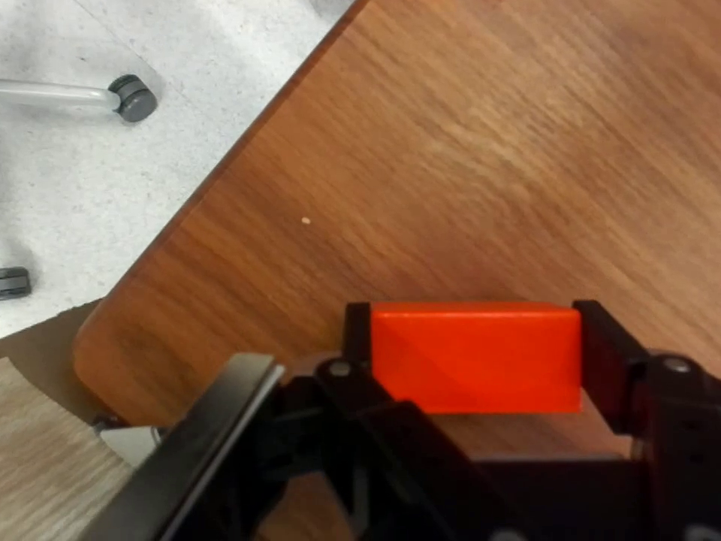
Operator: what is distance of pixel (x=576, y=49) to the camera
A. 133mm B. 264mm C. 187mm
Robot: C
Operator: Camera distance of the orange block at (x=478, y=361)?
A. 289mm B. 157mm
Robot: B
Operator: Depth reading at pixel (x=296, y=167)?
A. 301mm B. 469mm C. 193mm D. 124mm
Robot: C
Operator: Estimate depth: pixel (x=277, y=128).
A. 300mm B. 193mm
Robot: B
